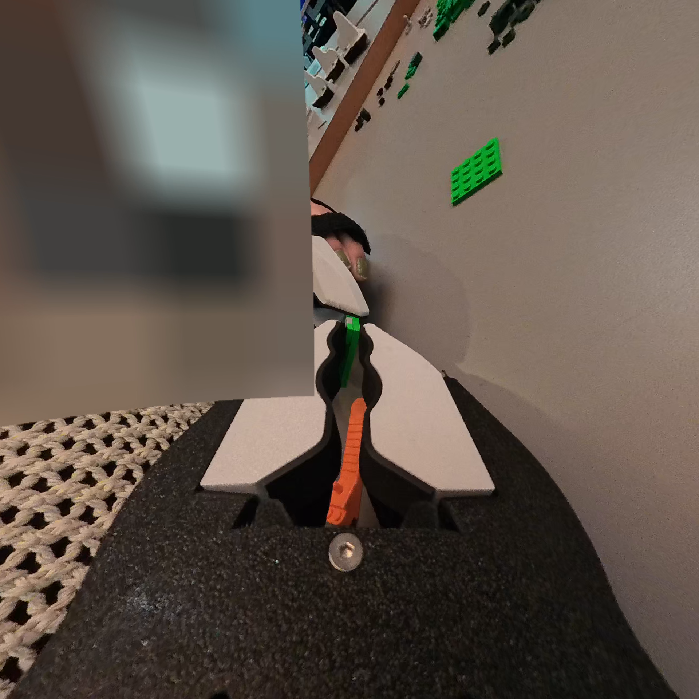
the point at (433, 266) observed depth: 19 centimeters.
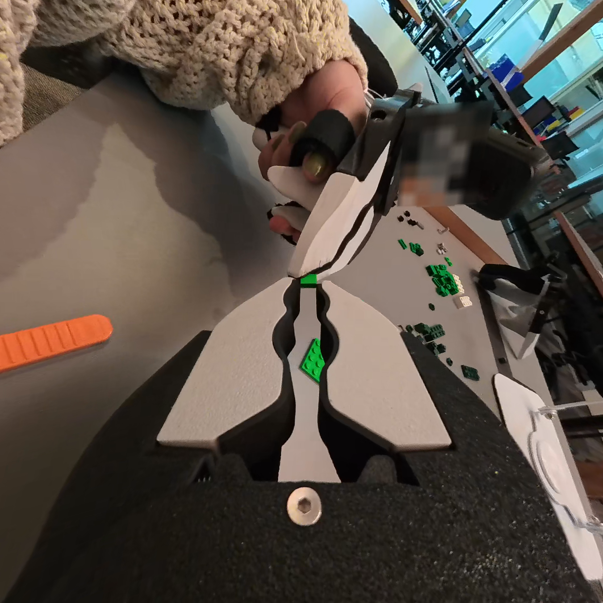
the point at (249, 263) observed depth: 24 centimeters.
